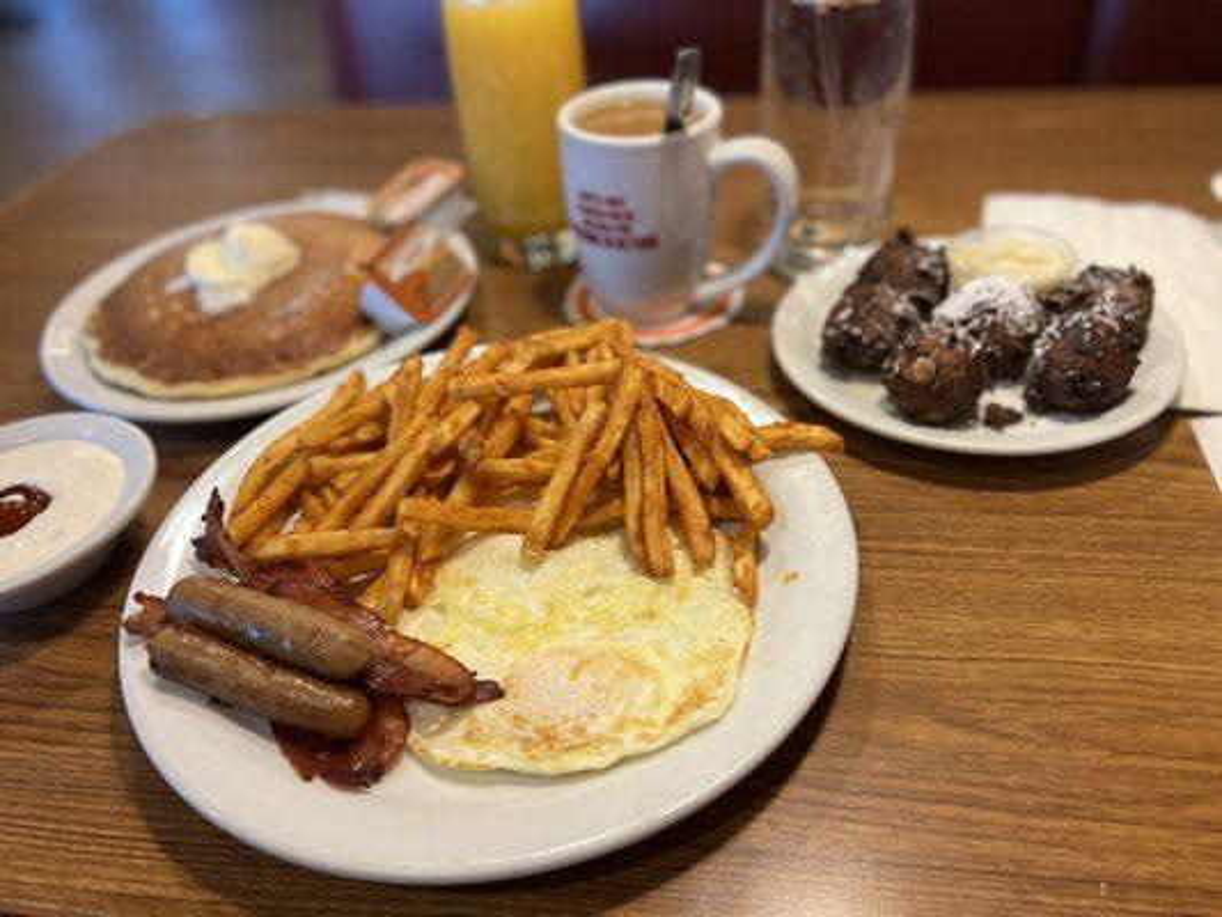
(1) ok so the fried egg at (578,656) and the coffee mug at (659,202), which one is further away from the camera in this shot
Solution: The coffee mug is deeper.
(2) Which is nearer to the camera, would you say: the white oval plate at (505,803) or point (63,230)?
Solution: Closer: the white oval plate at (505,803)
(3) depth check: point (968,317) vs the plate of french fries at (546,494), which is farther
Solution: Point (968,317), by depth.
